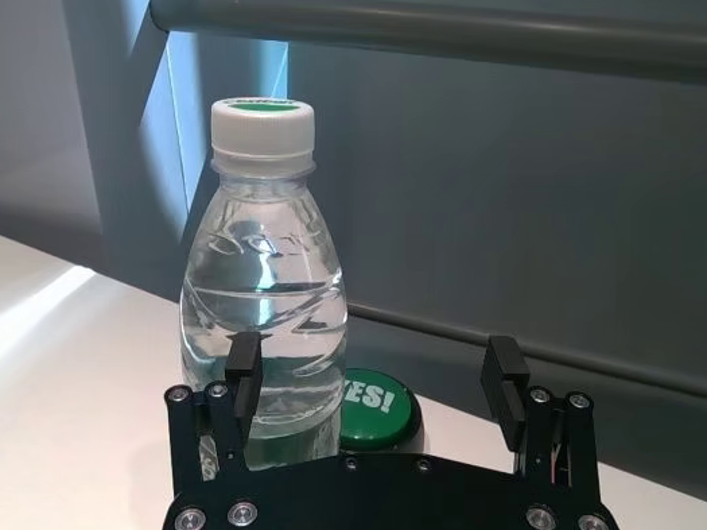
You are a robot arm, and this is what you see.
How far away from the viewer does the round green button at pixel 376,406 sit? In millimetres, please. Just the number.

317

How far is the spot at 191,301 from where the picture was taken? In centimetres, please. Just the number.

17.6

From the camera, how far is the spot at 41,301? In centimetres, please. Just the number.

45.4

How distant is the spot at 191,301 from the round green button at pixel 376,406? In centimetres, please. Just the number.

17.2

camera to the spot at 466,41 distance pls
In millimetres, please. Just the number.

501

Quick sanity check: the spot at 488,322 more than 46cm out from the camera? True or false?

True.

